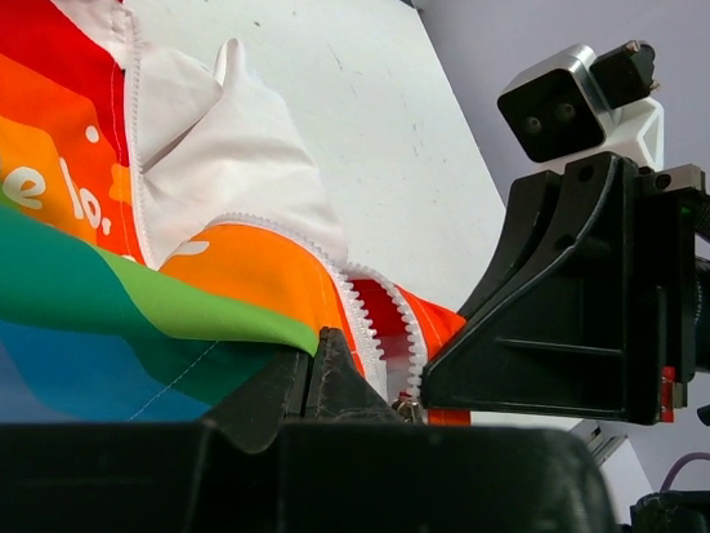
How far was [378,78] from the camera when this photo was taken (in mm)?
631

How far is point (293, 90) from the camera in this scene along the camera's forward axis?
489 millimetres

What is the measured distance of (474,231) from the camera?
0.64 metres

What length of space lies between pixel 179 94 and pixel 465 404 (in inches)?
9.44

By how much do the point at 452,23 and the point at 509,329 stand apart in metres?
0.82

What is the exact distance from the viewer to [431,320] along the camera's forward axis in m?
0.17

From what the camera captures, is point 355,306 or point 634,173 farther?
point 634,173

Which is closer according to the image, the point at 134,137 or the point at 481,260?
the point at 134,137

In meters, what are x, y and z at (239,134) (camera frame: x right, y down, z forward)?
(-0.071, -0.080, 0.310)

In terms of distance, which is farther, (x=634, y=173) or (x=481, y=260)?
(x=481, y=260)

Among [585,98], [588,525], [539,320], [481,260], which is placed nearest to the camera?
[588,525]

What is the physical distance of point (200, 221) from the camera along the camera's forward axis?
0.952ft

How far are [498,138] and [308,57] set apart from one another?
394mm

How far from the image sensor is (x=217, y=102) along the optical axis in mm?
308

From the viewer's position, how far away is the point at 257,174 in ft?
1.03

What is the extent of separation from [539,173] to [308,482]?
0.22 metres

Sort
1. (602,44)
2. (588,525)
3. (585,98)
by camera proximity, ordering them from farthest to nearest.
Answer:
1. (602,44)
2. (585,98)
3. (588,525)

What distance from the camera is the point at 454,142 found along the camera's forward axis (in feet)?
2.33

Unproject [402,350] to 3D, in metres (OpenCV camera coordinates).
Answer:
(0.016, 0.028, 0.168)

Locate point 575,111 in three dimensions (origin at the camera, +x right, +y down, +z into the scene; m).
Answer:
(0.097, -0.068, 0.228)

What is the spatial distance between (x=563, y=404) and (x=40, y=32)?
0.955 feet

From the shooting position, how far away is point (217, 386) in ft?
0.48

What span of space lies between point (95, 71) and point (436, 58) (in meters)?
0.64
